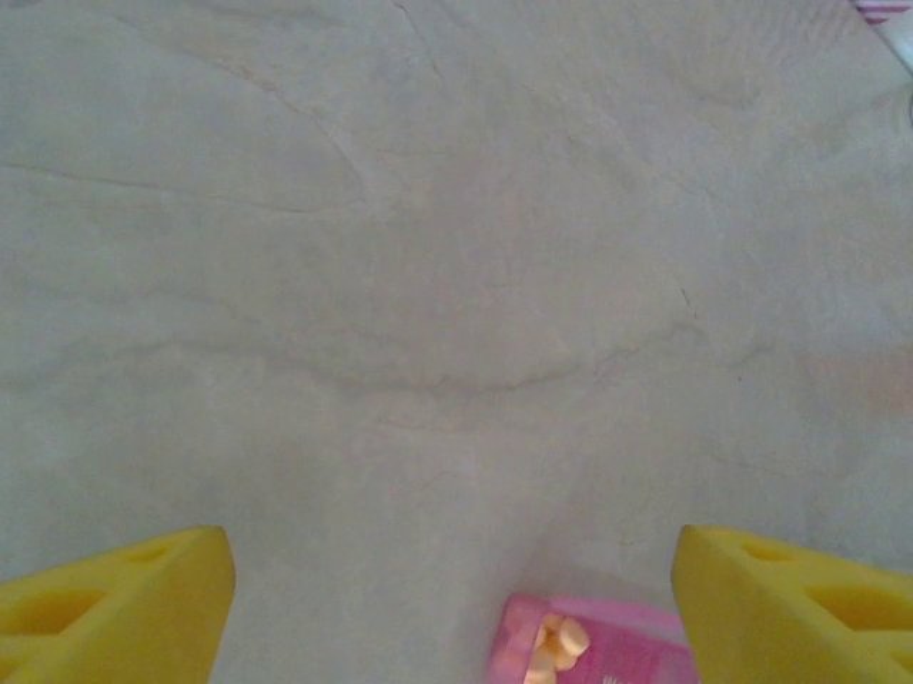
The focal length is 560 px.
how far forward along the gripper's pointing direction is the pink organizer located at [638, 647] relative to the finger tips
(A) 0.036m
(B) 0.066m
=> B
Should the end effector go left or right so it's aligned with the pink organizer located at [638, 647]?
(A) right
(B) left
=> A
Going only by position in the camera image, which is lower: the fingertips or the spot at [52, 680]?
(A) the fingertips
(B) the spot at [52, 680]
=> B
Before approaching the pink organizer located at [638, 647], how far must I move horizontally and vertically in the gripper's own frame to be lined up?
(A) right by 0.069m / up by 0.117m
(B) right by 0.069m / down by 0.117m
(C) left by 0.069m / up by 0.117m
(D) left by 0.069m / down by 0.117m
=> B
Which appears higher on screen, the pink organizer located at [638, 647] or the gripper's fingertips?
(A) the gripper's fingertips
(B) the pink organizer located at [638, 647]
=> A
